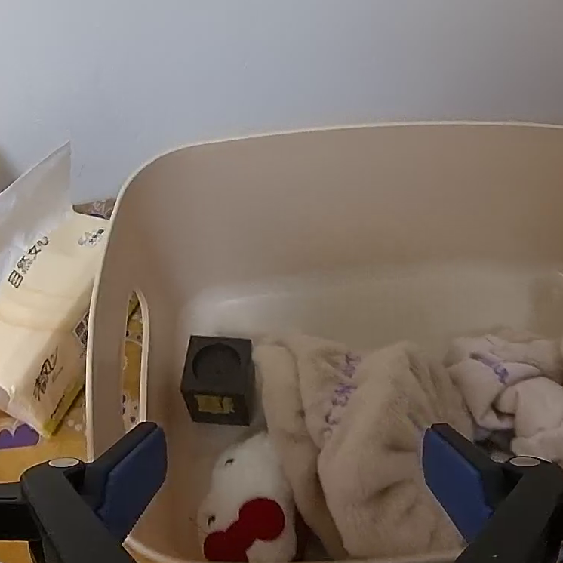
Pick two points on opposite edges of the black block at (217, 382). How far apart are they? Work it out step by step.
Actual size: about 4.6 cm
Edge pixels: (215, 423), (220, 337)
Size in pixels = sqrt((220 - 215)^2 + (423 - 337)^2) = 86 px
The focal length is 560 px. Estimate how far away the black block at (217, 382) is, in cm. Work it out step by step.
Depth = focal length * actual size / size in pixels = 560 * 4.6 / 86 = 30.0 cm
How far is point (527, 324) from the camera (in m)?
0.351
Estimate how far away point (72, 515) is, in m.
0.078
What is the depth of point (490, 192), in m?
0.322
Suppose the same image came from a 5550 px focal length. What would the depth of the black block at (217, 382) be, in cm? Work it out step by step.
Depth = focal length * actual size / size in pixels = 5550 * 4.6 / 86 = 296.9 cm
